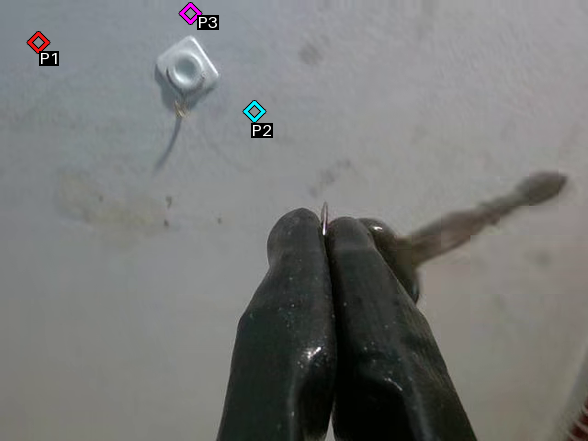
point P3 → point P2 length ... 3.7 inches
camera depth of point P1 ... 12.6 inches
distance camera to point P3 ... 12.1 inches
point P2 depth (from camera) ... 13.1 inches
